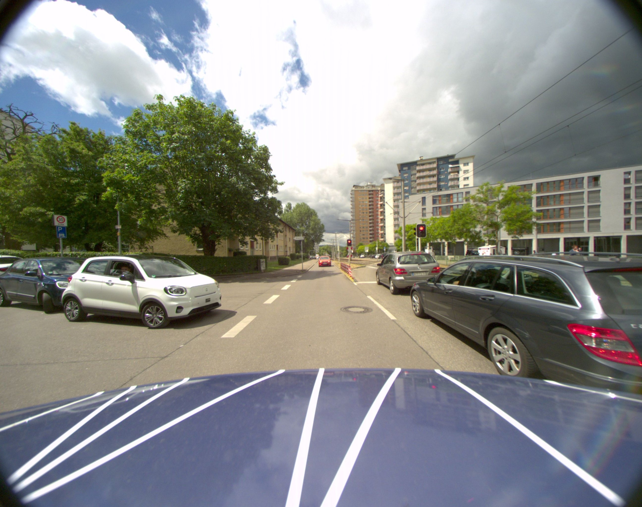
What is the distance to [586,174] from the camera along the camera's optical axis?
43317 millimetres

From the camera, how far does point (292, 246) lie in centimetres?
7134

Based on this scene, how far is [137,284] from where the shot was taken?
4786 millimetres

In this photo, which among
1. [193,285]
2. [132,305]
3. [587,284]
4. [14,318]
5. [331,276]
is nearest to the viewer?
[587,284]

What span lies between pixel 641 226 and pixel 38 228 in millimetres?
80020

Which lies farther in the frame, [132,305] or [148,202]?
[148,202]

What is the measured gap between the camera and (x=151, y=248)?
80.7ft

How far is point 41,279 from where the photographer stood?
6366 mm

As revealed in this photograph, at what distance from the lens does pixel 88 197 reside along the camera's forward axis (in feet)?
51.9

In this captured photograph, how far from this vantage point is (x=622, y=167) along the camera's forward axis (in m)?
41.2

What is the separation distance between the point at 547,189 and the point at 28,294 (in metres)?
68.9

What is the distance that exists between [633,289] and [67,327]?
9.29 meters

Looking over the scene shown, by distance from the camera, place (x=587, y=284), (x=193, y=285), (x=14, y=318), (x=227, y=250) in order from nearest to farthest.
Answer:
1. (x=587, y=284)
2. (x=193, y=285)
3. (x=14, y=318)
4. (x=227, y=250)

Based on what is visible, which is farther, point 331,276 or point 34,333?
point 331,276

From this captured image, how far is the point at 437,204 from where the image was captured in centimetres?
5531

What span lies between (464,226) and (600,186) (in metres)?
42.0

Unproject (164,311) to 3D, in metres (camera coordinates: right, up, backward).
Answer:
(-3.24, -1.14, -4.62)

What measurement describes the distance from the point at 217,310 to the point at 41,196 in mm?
19280

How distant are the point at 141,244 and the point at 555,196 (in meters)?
69.6

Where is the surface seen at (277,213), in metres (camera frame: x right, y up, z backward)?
(-3.40, 3.21, -16.91)

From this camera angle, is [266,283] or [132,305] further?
[266,283]

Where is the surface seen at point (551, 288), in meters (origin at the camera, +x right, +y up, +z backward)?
(2.36, -0.33, -2.32)

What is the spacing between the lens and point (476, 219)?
25.6m
